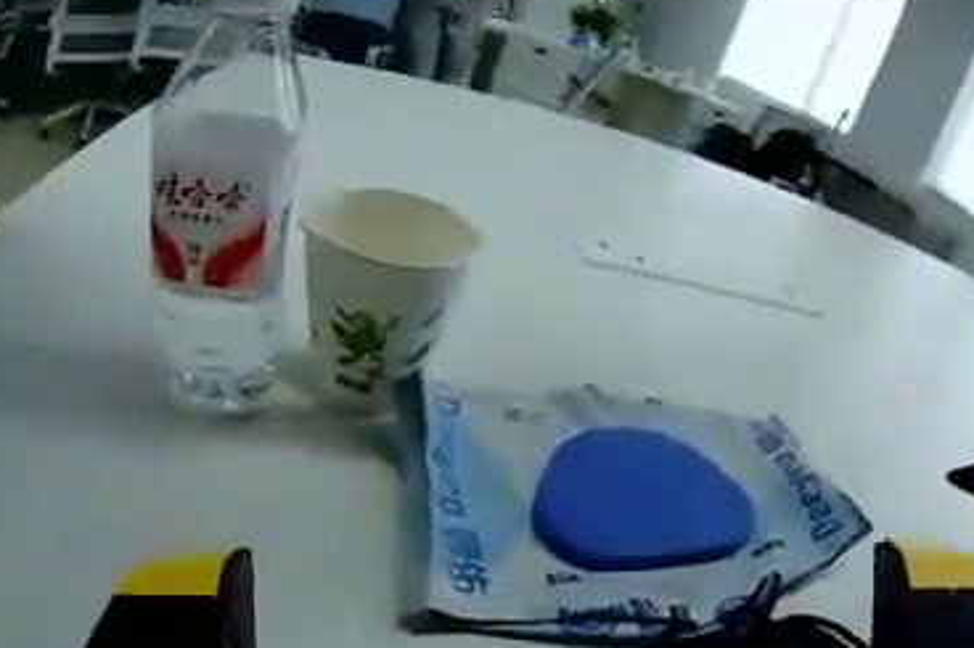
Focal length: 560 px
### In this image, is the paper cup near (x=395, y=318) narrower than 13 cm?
Yes.

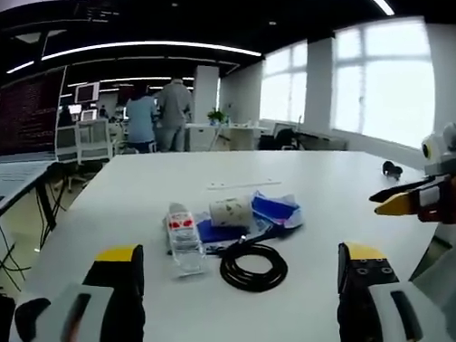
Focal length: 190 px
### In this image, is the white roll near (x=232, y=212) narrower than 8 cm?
Yes.

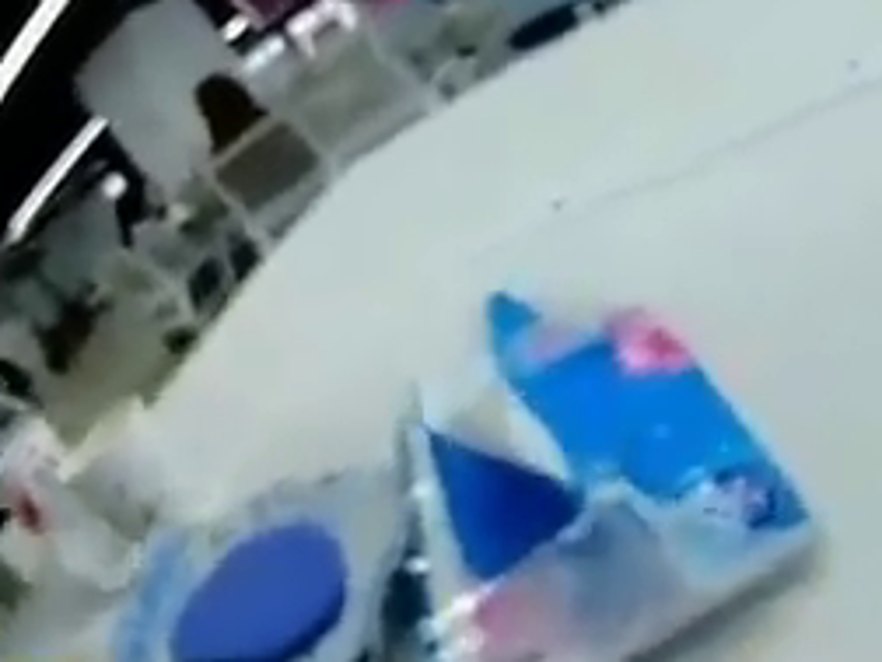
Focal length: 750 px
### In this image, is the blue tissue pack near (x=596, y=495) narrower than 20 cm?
Yes.

